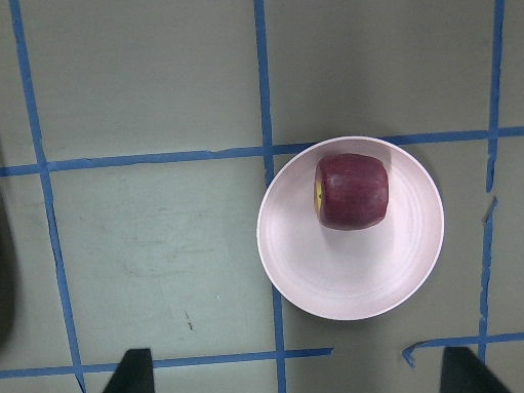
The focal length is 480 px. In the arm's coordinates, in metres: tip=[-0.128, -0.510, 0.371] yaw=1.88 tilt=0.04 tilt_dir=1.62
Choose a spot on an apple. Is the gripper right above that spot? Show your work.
Apple: at (351, 191)
Where the gripper would land: (268, 208)
Error right in the picture: about 0.074 m
Error up in the picture: about 0.022 m
Picture right, in the arm's axes = (cos(yaw), sin(yaw)) = (cos(1.88), sin(1.88)) = (-0.304, 0.953)
Picture up, in the arm's axes = (-sin(yaw), cos(yaw)) = (-0.953, -0.304)
Move = error right * picture right + error up * picture up = 0.074 * (-0.304, 0.953) + 0.022 * (-0.953, -0.304) = (-0.043, 0.064) m
New position = tip + move = (-0.128, -0.510) + (-0.043, 0.064) = (-0.171, -0.446) m
Length of the move = sqrt((-0.043)^2 + 0.064^2) = 0.077 m
Lined up (within 0.02 m)? 0.077 >= 0.02, so no
